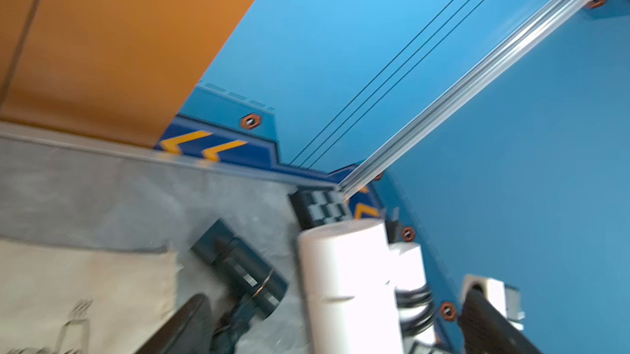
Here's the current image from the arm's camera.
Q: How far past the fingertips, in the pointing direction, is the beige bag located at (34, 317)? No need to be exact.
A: 0.14 m.
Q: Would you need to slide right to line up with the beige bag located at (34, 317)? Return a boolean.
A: False
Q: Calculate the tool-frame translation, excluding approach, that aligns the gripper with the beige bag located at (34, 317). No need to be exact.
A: Left by 0.31 m / down by 0.21 m.
